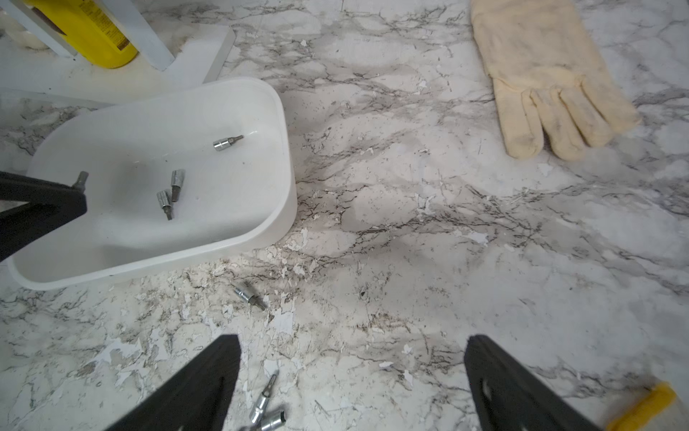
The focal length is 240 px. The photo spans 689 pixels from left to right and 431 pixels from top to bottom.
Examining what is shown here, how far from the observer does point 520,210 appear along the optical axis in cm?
24.3

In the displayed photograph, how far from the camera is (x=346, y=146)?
11.19 inches

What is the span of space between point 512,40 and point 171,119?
1.356 feet

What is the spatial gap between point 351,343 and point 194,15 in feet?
1.64

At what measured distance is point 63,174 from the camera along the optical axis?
0.762 ft

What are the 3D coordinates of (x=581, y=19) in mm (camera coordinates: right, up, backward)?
(296, 228, -303)

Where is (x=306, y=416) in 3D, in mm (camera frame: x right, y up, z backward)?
(-33, -158, -202)

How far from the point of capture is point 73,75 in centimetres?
33.2

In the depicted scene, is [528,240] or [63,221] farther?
[528,240]

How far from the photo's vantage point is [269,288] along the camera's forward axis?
0.24 meters

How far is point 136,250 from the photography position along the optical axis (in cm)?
25.8

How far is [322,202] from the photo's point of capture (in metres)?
0.26

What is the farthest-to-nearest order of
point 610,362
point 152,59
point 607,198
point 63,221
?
1. point 152,59
2. point 607,198
3. point 610,362
4. point 63,221

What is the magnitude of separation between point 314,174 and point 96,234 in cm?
24.6

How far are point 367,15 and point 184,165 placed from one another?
1.049 ft

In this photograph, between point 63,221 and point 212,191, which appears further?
point 212,191

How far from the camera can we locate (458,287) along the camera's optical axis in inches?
8.85
